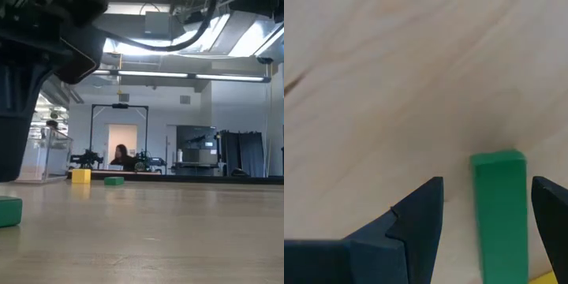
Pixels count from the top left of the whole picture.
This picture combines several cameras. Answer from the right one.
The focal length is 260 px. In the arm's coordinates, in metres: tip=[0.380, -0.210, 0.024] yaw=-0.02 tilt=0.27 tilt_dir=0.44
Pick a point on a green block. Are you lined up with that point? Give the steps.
Green block: at (498, 207)
Spot straight below the gripper: (474, 178)
Gap right in the image ≈ 0.012 m
Gap up in the image ≈ -0.017 m
Image right, in the arm's axes = (cos(yaw), sin(yaw)) = (cos(-0.02), sin(-0.02)) = (1.000, -0.020)
Image up, in the arm's axes = (-sin(yaw), cos(yaw)) = (0.020, 1.000)
Move = gap right · image right + gap up · image up = 0.012 · (1.000, -0.020) + (-0.017) · (0.020, 1.000) = (0.012, -0.017) m
New position = tip + move = (0.380, -0.210) + (0.012, -0.017) = (0.392, -0.227) m
Length of the move = √(0.012² + (-0.017)²) = 0.021 m
Lined up (within 0.02 m)? 0.021 ≥ 0.02, so no
